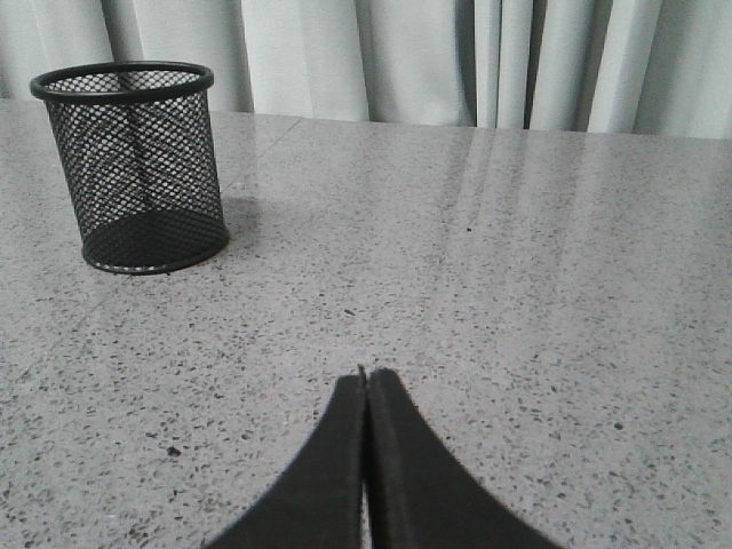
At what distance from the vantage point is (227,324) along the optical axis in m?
0.264

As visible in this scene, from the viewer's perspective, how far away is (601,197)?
1.338 feet

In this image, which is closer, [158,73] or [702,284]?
[702,284]

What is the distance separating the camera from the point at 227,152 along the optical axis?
1.603 feet

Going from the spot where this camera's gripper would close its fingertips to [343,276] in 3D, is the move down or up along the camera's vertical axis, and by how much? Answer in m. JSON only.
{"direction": "up", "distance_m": 0.024}

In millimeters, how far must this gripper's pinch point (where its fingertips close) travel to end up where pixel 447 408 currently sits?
106

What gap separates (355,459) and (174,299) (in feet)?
0.734

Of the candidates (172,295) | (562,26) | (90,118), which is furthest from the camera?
(562,26)

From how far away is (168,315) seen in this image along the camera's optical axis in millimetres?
270

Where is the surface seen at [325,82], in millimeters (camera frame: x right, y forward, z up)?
(-47, 587, 188)

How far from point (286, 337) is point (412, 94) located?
0.428m

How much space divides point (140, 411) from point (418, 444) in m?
0.163

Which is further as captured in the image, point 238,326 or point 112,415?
point 238,326

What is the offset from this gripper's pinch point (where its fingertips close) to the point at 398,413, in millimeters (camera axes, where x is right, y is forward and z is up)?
(4, -24, 7)

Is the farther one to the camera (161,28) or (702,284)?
(161,28)

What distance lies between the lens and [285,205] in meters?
0.390

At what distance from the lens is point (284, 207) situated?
388mm

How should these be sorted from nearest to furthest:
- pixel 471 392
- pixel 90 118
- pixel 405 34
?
1. pixel 471 392
2. pixel 90 118
3. pixel 405 34

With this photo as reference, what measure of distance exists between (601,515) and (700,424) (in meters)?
0.064

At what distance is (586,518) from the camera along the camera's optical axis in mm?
175

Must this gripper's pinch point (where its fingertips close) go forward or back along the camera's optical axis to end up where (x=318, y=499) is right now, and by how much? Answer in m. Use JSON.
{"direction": "back", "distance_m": 0.047}

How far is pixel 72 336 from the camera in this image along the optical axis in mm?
253

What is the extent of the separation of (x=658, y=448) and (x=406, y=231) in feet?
0.636

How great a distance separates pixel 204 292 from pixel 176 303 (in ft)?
0.050

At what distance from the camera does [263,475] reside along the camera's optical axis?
188mm

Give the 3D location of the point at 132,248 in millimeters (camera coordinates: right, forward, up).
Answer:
(-126, 297, 7)

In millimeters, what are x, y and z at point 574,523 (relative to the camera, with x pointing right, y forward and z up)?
(63, 173, -80)
